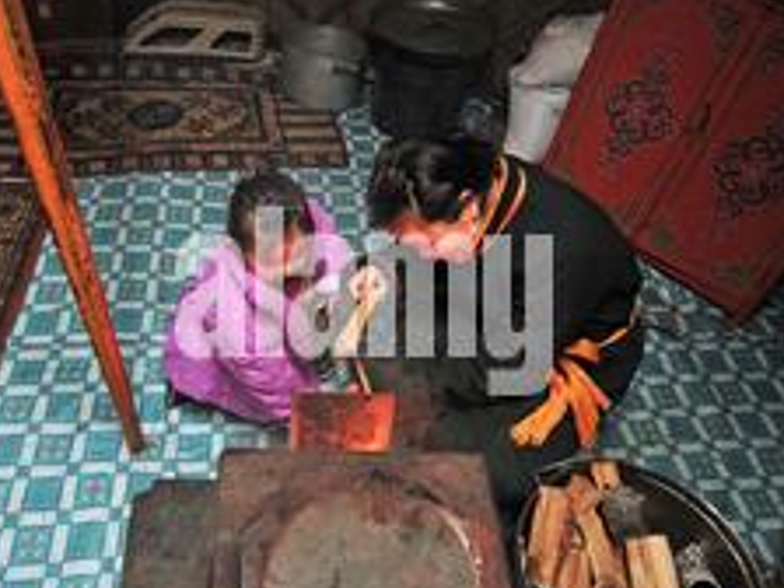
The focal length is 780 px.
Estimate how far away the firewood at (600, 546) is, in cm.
234.4
